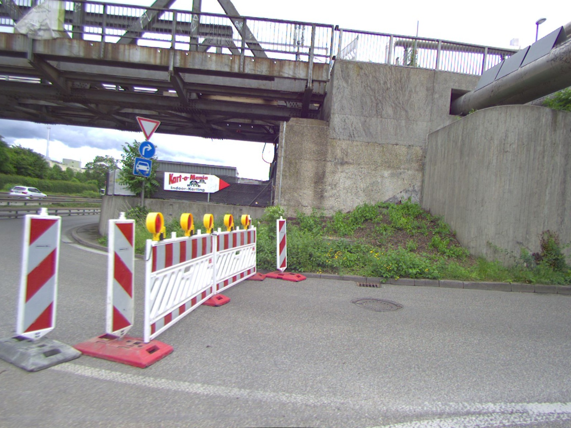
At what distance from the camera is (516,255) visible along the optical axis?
7.72 m

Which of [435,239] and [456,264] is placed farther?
[435,239]

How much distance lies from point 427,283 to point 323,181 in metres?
6.14

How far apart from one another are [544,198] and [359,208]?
16.1ft

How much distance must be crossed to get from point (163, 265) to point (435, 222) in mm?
9303

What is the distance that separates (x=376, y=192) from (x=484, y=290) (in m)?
6.24

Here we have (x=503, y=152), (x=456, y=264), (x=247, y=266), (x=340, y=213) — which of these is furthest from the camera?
(x=340, y=213)

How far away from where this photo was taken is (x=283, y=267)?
26.4 ft

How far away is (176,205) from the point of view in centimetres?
1270

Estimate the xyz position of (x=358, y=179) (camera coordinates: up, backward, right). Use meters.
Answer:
(1.22, -12.87, 2.66)

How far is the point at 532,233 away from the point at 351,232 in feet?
15.2

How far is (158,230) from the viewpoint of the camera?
490 inches

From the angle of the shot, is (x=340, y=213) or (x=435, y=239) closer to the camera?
(x=435, y=239)

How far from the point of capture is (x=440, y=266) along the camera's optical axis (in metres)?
7.88

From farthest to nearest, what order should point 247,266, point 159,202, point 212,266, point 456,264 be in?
point 159,202
point 456,264
point 247,266
point 212,266

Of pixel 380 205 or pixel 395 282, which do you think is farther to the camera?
pixel 380 205

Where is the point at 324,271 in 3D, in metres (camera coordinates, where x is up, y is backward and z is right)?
(-1.26, -7.97, 0.88)

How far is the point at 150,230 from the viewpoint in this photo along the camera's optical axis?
11062mm

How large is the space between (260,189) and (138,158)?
4419mm

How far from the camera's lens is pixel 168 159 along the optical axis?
25.1 m

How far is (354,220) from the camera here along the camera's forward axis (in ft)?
36.5

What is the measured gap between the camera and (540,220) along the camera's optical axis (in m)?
9.15

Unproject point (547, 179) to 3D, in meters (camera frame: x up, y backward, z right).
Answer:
(0.87, -9.18, 6.81)
